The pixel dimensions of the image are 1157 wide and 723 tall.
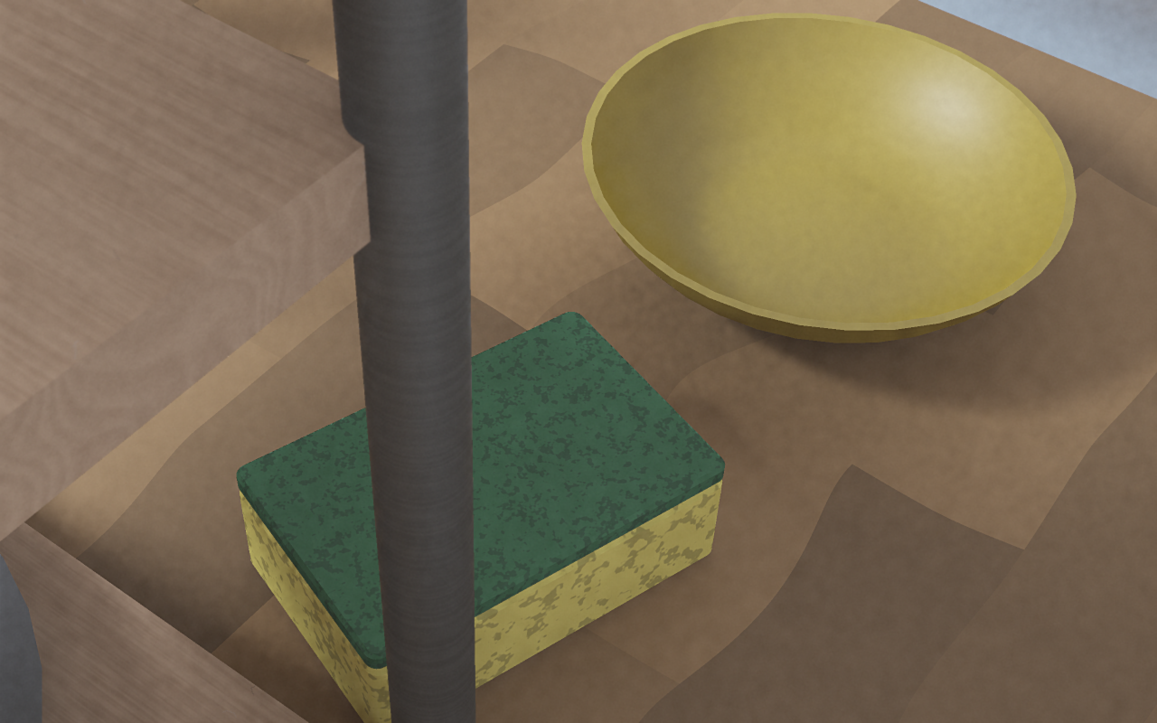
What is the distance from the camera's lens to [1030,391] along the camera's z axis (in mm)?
503

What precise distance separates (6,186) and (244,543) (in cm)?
24.5

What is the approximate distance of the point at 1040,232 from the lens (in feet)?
1.680

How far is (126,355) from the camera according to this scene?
205mm

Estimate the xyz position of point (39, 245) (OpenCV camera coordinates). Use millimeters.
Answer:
(-69, -15, 211)

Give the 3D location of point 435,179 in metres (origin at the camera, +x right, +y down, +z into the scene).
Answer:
(-0.020, -0.026, 0.231)

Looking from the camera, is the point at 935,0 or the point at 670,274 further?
the point at 935,0

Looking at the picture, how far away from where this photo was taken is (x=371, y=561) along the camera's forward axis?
0.402 meters

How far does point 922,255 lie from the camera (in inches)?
21.15

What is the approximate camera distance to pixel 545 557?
1.327ft

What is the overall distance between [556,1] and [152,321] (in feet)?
1.483

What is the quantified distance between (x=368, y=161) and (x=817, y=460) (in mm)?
276

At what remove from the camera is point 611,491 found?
0.420 meters

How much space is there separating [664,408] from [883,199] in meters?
0.156

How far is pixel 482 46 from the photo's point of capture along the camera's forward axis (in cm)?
61.3

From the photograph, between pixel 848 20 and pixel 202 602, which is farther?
pixel 848 20

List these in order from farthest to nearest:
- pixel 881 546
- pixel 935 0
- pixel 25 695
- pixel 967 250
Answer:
pixel 935 0 → pixel 967 250 → pixel 881 546 → pixel 25 695

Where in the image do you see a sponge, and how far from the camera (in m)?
(545, 509), 0.415 m
